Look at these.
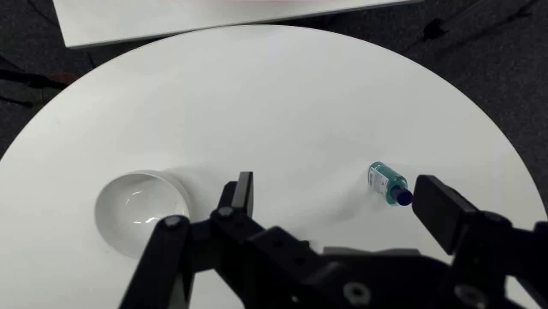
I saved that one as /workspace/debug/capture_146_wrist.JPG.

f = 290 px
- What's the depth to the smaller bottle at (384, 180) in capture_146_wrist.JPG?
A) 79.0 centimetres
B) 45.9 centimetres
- B) 45.9 centimetres
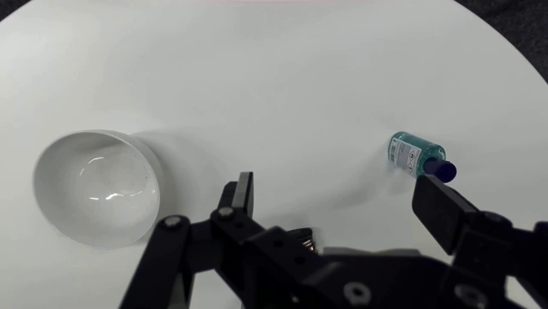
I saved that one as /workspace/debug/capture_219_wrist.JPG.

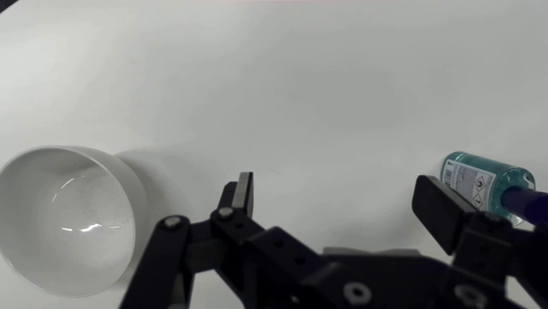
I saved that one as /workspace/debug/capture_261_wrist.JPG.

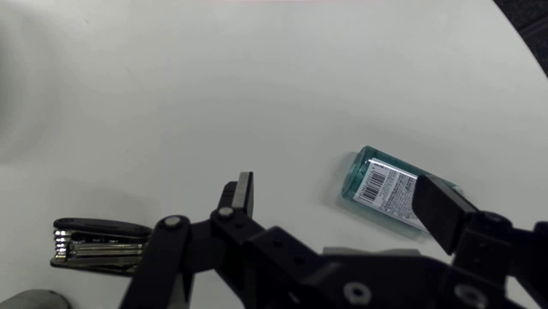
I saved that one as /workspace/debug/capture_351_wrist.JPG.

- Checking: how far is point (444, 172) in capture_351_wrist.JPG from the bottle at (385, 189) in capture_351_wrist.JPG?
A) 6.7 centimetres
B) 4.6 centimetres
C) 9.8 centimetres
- A) 6.7 centimetres
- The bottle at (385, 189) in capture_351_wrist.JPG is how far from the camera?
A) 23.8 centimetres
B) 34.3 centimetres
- A) 23.8 centimetres
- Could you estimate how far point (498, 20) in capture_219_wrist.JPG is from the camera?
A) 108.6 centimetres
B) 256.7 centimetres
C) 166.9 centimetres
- A) 108.6 centimetres
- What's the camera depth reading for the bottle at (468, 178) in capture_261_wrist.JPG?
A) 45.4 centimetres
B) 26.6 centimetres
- B) 26.6 centimetres
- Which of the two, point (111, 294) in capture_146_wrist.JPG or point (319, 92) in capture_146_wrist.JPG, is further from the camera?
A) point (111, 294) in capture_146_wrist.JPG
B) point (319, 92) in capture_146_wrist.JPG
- A) point (111, 294) in capture_146_wrist.JPG
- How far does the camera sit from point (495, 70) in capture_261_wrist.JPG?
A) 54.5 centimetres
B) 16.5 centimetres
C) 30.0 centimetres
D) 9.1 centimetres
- C) 30.0 centimetres
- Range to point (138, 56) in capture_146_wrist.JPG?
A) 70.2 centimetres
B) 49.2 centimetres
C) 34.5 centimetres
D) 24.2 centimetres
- B) 49.2 centimetres
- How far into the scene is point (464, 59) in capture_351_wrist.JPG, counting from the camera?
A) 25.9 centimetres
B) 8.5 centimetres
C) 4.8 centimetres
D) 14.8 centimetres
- A) 25.9 centimetres
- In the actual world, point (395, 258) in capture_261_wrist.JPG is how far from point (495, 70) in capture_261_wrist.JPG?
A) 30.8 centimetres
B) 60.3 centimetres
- A) 30.8 centimetres
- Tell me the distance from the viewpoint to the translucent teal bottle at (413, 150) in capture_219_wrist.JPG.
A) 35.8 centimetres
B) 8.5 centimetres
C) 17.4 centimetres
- A) 35.8 centimetres
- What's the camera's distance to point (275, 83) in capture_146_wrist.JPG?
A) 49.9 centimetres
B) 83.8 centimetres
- A) 49.9 centimetres
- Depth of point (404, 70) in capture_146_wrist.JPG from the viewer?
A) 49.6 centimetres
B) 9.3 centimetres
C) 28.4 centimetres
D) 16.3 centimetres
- A) 49.6 centimetres
